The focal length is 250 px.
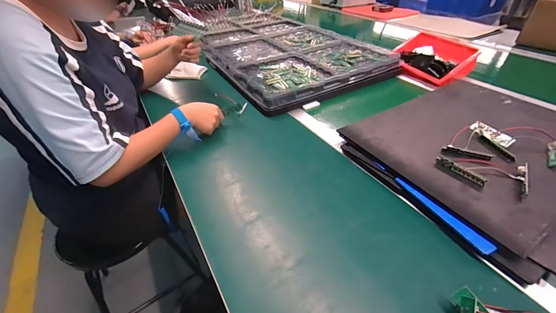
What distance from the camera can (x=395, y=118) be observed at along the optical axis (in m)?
0.62

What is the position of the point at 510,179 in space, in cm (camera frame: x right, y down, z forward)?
(41.1, 4.0, 44.4)

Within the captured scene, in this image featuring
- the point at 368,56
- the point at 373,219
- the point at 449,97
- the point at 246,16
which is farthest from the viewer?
the point at 246,16

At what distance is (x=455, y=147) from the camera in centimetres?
50.4

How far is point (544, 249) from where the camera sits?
14.17 inches

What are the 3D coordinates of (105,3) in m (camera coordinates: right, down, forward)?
(-0.400, -0.355, 0.584)

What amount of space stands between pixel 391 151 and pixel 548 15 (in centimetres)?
115.6

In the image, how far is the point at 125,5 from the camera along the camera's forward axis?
2.06 metres

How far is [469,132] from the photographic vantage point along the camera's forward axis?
53.6 centimetres

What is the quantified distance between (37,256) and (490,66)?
213.9 centimetres

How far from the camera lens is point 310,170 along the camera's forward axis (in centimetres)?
53.6

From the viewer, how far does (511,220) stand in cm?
37.6

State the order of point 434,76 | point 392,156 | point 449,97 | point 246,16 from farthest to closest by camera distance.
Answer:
point 246,16 → point 434,76 → point 449,97 → point 392,156

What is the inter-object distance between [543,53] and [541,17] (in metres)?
0.15

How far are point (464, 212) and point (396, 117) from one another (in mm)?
294

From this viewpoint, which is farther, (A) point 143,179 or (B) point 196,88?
(B) point 196,88

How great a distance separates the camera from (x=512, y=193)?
1.377ft

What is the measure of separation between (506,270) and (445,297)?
10.4 centimetres

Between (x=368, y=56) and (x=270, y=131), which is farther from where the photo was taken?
(x=368, y=56)

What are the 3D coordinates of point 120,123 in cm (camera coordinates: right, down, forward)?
(-35.9, -7.4, 57.3)

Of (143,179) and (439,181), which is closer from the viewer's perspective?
(439,181)

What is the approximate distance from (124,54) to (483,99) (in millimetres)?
1031

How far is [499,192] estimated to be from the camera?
42.2 cm
